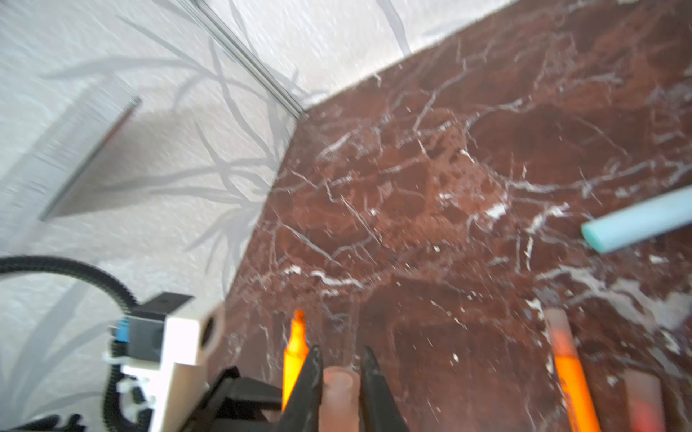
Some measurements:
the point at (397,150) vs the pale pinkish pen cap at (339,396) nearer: the pale pinkish pen cap at (339,396)
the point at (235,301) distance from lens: 55 centimeters
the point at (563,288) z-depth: 22 centimeters
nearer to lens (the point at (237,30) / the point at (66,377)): the point at (66,377)
